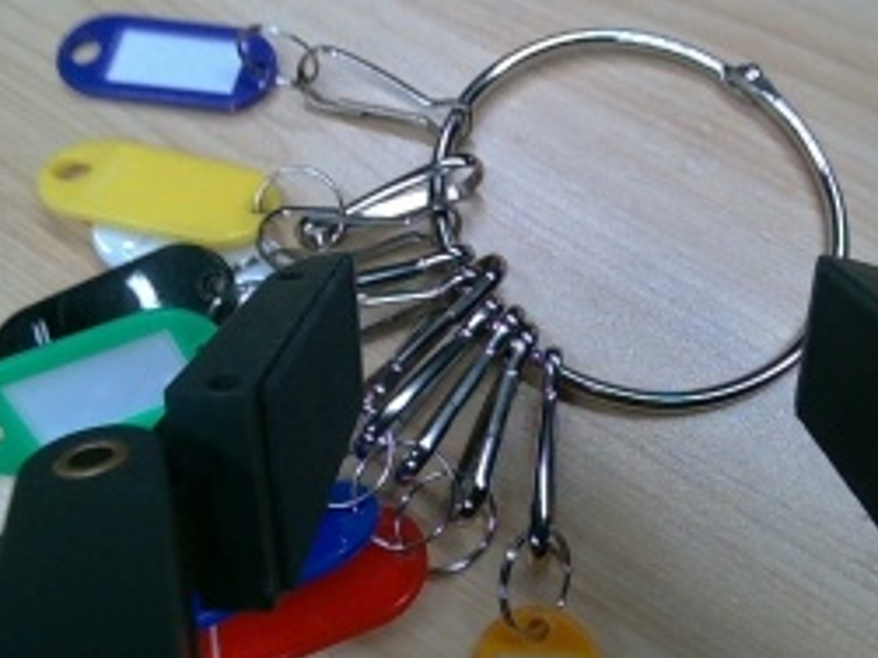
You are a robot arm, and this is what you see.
### What's the end-to-end length of the tags? No need to be exact. Spell it out.
Forty-seven millimetres

### Could you estimate how far the tags is from the camera? No need to be exact. Spell it out.
One hundred sixty-two millimetres

